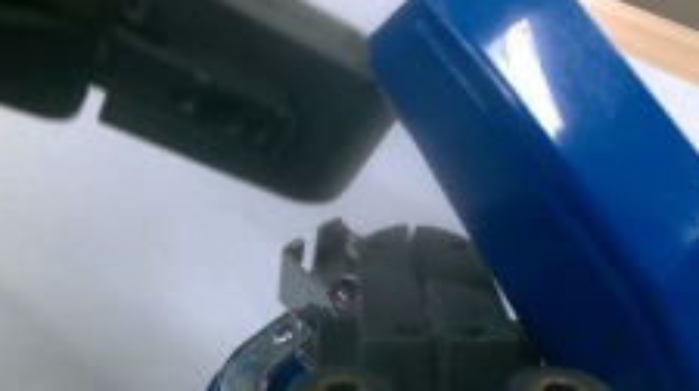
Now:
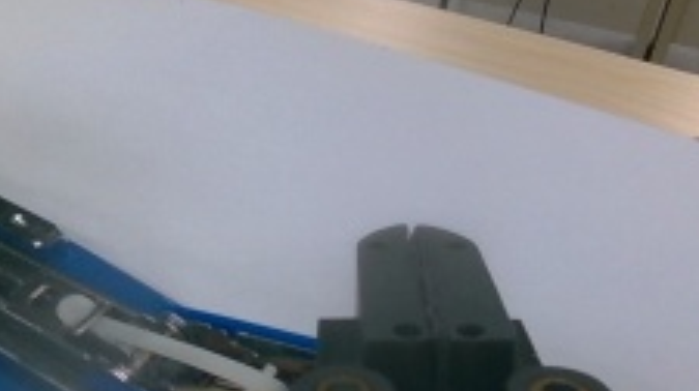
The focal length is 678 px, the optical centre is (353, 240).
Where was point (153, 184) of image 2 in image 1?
hidden
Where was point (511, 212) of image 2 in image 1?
out of view
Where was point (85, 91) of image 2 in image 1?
hidden
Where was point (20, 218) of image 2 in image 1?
hidden
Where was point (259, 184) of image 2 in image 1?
out of view
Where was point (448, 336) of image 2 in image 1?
on the gripper
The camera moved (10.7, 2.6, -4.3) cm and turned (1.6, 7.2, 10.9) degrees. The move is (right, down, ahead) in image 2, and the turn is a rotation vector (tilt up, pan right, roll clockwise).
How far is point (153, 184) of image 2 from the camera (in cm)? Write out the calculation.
Match in image 1: hidden, so can't triangulate
Depth ≈ 22.8 cm
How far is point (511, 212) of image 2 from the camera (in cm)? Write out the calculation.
Match in image 1: out of view, so can't triangulate
Depth ≈ 22.2 cm
